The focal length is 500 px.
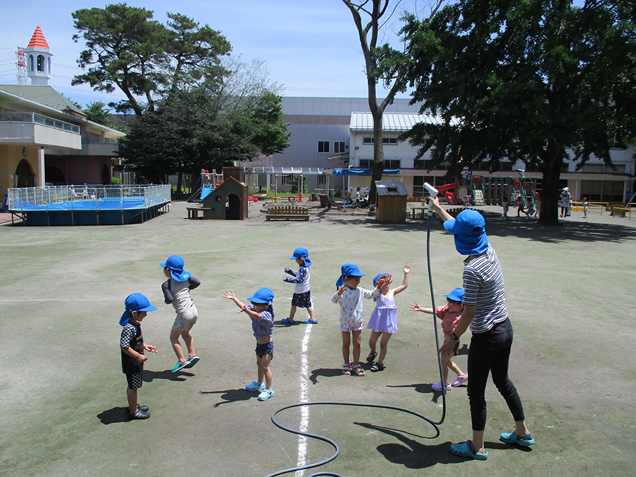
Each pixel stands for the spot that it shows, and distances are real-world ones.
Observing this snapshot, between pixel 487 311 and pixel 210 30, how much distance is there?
51988 mm

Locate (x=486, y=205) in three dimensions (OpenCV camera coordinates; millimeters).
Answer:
(15238, -2979, 45199)

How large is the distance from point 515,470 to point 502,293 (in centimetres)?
141

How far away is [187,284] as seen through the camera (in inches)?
248

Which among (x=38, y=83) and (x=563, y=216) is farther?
(x=38, y=83)

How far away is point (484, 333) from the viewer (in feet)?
13.1

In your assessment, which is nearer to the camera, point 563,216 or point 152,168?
point 563,216

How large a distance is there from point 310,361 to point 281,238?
43.8 ft

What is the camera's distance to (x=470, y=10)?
26.2 meters

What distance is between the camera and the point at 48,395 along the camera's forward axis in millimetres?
5493

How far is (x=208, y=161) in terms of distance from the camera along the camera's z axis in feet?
149

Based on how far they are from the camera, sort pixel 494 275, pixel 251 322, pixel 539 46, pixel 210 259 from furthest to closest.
pixel 539 46 > pixel 210 259 > pixel 251 322 > pixel 494 275

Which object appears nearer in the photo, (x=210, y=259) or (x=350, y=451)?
(x=350, y=451)

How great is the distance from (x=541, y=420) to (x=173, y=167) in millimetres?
44136

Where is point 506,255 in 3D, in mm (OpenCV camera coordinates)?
(5963, 524, 15798)

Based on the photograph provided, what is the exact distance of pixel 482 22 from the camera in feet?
83.8

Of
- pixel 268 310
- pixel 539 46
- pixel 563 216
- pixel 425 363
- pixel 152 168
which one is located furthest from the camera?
pixel 152 168

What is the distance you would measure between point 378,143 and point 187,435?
1209 inches

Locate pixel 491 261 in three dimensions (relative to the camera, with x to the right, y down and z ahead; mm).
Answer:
(1383, 185, 3994)

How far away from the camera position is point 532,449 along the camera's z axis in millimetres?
4328

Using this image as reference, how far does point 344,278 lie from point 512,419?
2341 mm

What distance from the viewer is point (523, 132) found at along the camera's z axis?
23.0 m

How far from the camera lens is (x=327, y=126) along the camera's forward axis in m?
63.7
